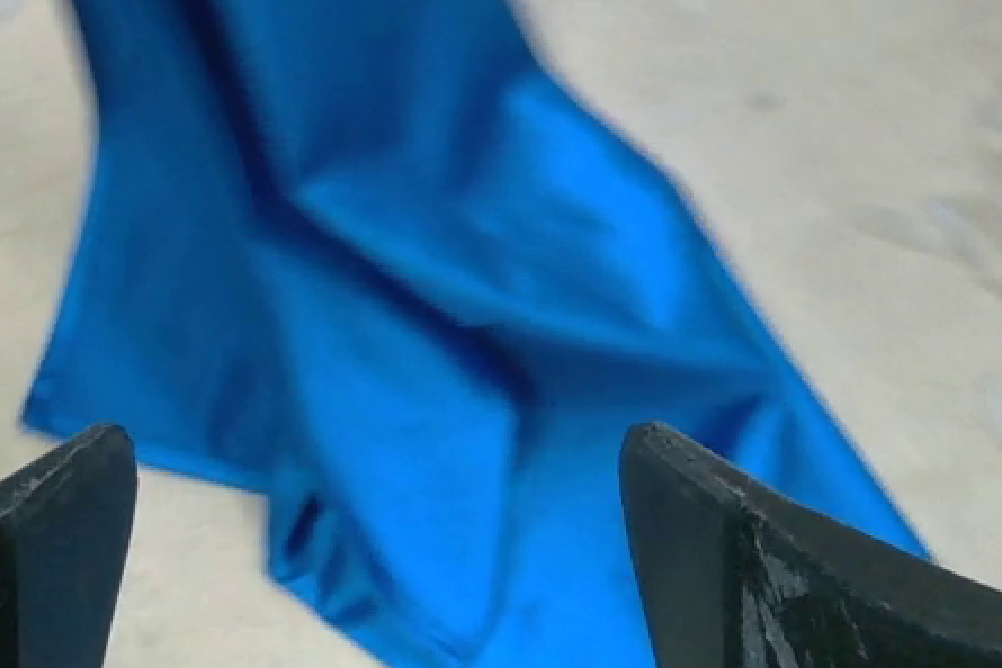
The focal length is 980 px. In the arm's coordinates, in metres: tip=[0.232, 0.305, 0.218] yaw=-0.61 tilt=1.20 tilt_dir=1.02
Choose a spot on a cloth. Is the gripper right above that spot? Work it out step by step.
Cloth: at (399, 291)
Going straight down, the gripper lands at: (471, 551)
Offset right in the image ≈ -0.016 m
Offset up in the image ≈ 0.074 m
Image right, in the arm's axes = (cos(yaw), sin(yaw)) = (cos(-0.61), sin(-0.61)) = (0.820, -0.573)
Image up, in the arm's axes = (-sin(yaw), cos(yaw)) = (0.573, 0.820)
Move = offset right × image right + offset up × image up = -0.016 × (0.820, -0.573) + 0.074 × (0.573, 0.820) = (0.029, 0.070) m
Goal = tip + move = (0.232, 0.305) + (0.029, 0.070) = (0.261, 0.375) m
Length of the move = √(0.029² + 0.070²) = 0.076 m
Lined up (within 0.02 m)? 0.076 ≥ 0.02, so no
